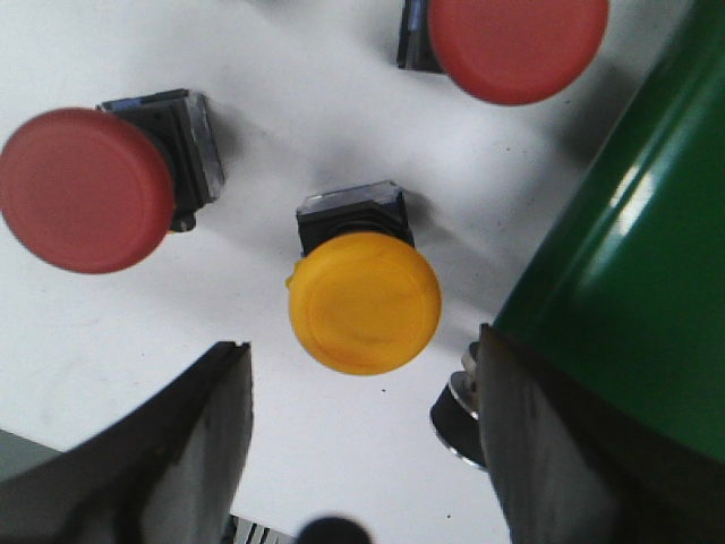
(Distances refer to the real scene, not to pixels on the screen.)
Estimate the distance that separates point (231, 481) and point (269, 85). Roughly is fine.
5 in.
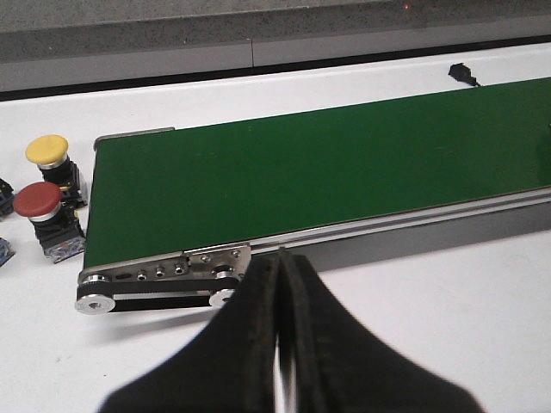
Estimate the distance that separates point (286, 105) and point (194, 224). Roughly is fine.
11 in.
